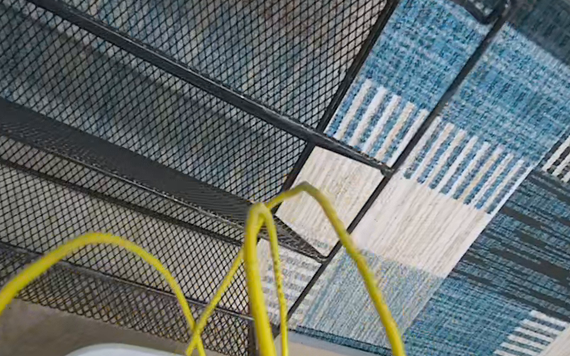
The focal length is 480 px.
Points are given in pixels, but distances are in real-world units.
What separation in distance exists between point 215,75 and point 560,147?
1.080ft

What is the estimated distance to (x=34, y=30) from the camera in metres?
0.351

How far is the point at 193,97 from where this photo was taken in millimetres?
390

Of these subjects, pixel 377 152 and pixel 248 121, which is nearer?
pixel 248 121

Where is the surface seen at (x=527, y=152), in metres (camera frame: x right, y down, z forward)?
(0.232, -0.021, 0.456)

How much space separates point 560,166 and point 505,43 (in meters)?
0.146

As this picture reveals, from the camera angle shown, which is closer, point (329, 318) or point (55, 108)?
point (55, 108)

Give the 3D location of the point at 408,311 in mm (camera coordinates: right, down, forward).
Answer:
(142, 146, 538)

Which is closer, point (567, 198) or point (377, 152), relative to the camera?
point (377, 152)

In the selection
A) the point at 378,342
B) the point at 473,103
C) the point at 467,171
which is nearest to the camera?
the point at 473,103

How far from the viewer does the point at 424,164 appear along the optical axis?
1.473 feet

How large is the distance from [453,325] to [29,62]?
1.640 ft

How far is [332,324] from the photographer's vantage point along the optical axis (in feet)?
1.732

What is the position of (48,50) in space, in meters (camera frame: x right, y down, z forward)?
(-0.169, -0.083, 0.358)

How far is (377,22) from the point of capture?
33.0 centimetres

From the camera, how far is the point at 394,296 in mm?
524

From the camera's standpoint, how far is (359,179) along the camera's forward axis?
44.9cm

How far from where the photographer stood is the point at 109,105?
1.254 feet

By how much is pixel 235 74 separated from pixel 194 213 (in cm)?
11.1

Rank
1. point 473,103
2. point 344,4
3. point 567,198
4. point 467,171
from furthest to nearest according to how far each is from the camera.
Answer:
point 567,198, point 467,171, point 473,103, point 344,4

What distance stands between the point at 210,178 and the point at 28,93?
0.148 meters

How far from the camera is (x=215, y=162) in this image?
418 mm

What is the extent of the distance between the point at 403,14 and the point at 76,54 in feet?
0.803
